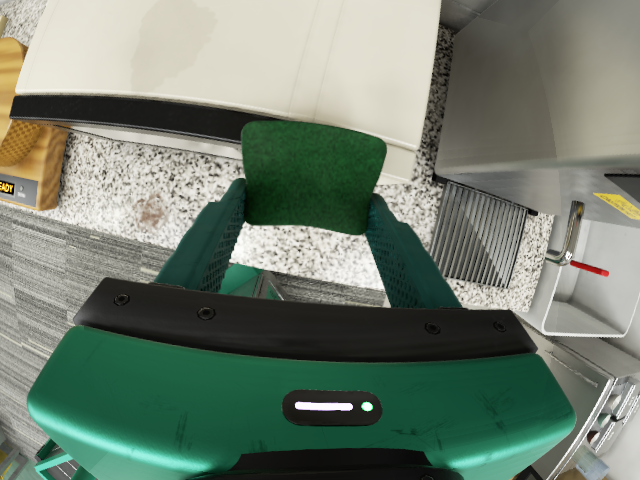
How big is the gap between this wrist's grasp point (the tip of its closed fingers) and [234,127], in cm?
10.0

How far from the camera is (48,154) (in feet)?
1.311

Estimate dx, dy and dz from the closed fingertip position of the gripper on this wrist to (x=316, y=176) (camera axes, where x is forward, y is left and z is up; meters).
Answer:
(-0.020, -0.007, 0.013)

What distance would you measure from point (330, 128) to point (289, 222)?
6.4 cm

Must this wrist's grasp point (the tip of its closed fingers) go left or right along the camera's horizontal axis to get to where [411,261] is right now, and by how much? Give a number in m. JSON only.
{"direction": "right", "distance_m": 0.048}

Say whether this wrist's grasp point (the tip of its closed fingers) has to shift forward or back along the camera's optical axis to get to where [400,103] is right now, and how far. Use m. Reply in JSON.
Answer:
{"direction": "forward", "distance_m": 0.043}

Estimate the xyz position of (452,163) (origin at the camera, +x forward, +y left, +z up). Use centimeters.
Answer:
(44.2, -20.8, 12.0)

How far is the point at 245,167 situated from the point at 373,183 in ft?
0.261

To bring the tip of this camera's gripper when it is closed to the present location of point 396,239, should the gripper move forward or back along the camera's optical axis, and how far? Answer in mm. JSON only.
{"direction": "back", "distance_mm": 60}

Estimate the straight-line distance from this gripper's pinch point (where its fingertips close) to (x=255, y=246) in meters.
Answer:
0.339

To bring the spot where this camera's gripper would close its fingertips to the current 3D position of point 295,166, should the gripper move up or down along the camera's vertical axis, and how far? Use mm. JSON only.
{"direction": "up", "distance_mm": 19}

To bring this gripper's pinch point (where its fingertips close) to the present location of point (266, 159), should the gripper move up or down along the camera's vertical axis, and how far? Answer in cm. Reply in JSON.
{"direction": "up", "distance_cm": 2.3}

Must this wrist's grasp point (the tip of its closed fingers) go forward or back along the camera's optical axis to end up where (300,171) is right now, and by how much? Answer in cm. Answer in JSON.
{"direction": "back", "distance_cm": 2.1}

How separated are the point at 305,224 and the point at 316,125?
0.205ft

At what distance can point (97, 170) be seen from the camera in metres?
0.473

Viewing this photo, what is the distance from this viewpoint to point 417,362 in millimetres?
66

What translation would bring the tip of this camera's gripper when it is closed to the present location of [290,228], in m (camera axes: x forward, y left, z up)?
(0.322, 0.042, -0.006)

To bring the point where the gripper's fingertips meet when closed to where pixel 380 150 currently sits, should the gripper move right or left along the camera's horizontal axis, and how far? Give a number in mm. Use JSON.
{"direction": "right", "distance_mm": 47}

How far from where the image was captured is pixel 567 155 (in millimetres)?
213

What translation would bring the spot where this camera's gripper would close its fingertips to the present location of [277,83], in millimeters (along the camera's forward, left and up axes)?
(30, 27, 107)
